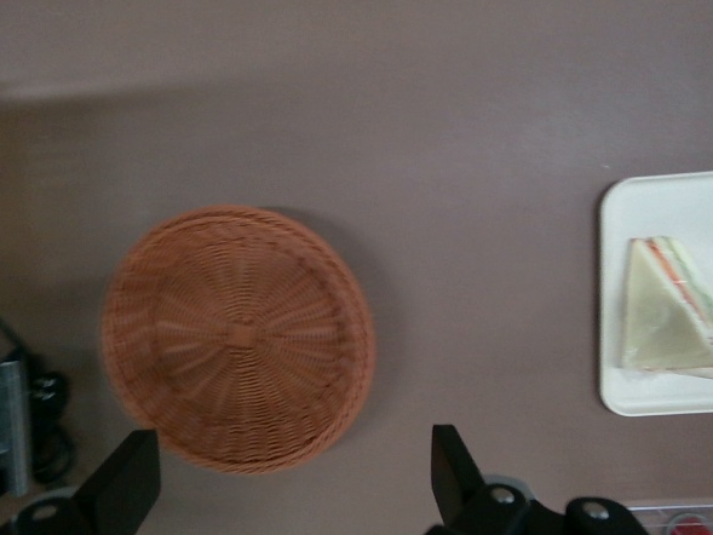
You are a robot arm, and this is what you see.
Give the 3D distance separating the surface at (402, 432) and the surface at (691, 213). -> approx. 39.8cm
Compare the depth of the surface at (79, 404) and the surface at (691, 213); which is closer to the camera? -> the surface at (691, 213)
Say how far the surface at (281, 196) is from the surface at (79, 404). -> approx. 36.2cm
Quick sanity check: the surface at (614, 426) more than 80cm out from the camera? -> no
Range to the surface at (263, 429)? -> approx. 54.2cm
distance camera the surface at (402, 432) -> approx. 55.2cm
